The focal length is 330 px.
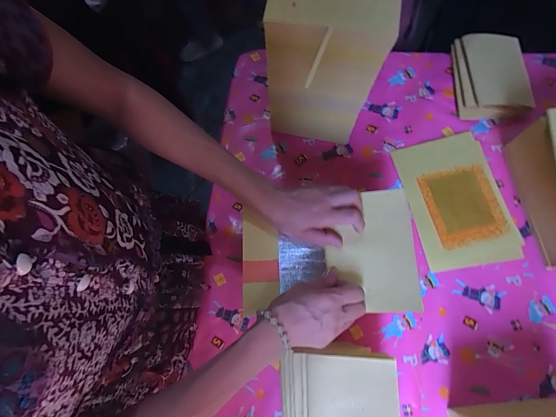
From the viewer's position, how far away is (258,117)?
2.275 ft

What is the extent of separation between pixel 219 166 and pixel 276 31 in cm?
18.5

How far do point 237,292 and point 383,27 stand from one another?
46.8 centimetres

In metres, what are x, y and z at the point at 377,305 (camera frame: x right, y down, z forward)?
(0.130, 0.126, 0.424)

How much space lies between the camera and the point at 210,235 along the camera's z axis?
0.62 meters

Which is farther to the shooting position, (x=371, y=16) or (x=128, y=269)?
(x=371, y=16)

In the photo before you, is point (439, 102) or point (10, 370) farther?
point (439, 102)

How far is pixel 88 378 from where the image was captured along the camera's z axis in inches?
10.30

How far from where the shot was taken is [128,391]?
0.37 m

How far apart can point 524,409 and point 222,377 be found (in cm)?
47.8

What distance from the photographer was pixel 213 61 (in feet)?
5.43

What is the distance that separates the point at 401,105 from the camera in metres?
0.67

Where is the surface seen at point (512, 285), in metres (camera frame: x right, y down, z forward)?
(0.398, 0.131, 0.553)

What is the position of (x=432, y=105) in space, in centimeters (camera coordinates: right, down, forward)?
(31.6, -20.9, 66.4)

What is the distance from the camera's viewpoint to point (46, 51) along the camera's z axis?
270 millimetres

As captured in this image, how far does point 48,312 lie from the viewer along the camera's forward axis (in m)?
0.22

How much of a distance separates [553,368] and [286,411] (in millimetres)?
424

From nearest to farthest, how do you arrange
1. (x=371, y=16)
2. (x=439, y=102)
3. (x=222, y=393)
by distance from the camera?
1. (x=222, y=393)
2. (x=371, y=16)
3. (x=439, y=102)

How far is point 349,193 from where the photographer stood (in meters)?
0.43

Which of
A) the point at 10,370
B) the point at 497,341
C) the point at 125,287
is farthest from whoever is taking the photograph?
the point at 497,341

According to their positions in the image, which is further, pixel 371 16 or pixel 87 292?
pixel 371 16

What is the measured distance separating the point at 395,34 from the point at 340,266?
0.971 feet

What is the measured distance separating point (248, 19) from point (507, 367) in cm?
178.6
